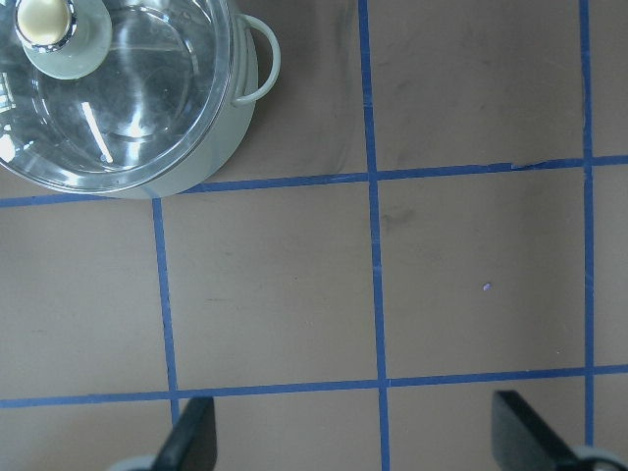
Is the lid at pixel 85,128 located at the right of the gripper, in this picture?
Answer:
no
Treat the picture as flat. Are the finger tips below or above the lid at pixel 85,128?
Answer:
The finger tips appear below the lid at pixel 85,128 in the picture.
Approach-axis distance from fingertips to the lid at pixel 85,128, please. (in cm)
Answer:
Looks like 28.4cm.
